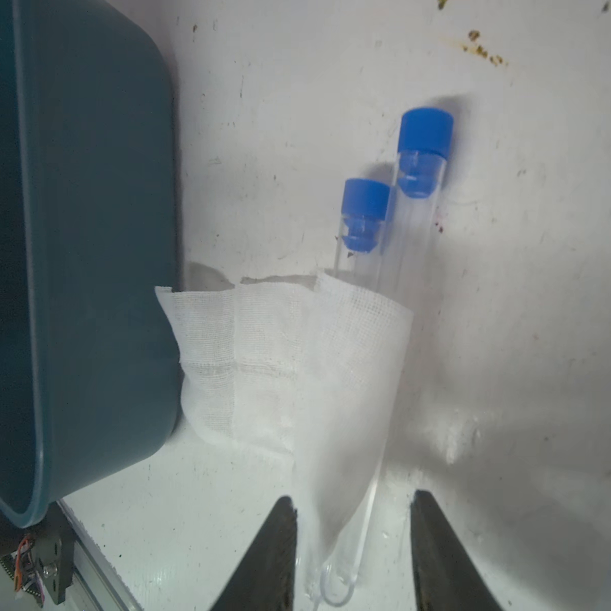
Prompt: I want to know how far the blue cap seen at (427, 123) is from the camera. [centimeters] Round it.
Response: 10 centimeters

